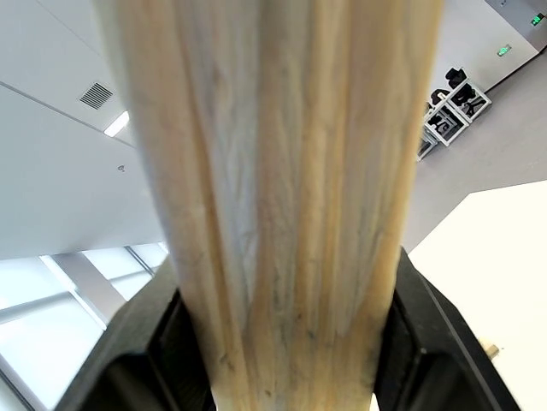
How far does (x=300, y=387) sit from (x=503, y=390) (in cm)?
4.4

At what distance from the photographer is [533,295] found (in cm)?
33.4

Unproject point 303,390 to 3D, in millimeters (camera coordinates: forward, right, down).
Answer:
(69, 5, 46)

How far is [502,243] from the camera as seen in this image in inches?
18.24

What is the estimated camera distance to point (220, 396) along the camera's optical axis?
70mm

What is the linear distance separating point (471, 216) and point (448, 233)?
6.4cm

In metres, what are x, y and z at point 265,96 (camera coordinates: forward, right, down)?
(0.044, -0.003, -0.021)

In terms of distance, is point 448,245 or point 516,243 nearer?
point 516,243

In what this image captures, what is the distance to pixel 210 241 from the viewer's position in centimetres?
5.5

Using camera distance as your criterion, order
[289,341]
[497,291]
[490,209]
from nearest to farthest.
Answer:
1. [289,341]
2. [497,291]
3. [490,209]

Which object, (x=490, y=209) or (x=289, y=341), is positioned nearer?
(x=289, y=341)

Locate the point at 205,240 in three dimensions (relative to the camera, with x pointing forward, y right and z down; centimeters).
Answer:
(5.5, -1.7, 0.5)

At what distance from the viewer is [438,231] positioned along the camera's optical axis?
2.300 ft

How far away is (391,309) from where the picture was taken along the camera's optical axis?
0.06 metres

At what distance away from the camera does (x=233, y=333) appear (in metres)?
0.06

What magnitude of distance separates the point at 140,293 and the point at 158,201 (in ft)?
0.08

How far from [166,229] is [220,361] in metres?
0.04

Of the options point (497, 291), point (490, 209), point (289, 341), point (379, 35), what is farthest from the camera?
point (490, 209)

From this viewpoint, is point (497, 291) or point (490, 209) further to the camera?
point (490, 209)

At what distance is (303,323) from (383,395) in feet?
0.09

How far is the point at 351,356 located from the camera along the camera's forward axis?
0.209 ft

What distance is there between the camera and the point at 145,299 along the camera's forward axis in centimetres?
6.0
